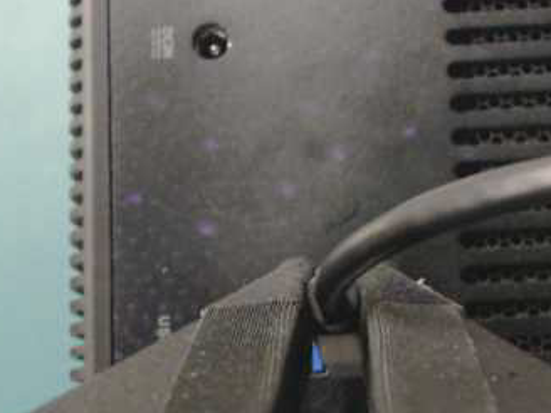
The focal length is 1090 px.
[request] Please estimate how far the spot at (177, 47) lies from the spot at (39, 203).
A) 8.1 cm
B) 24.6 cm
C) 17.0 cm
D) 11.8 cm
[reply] C
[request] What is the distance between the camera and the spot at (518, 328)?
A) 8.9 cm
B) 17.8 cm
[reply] B
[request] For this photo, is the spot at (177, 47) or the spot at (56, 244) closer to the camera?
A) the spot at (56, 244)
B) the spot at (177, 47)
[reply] B
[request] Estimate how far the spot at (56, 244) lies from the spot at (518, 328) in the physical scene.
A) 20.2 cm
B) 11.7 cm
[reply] A
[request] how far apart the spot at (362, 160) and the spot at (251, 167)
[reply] 1.9 cm
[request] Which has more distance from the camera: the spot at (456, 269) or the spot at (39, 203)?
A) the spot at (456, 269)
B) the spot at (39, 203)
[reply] B
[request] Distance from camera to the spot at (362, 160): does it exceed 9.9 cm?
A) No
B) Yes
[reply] B
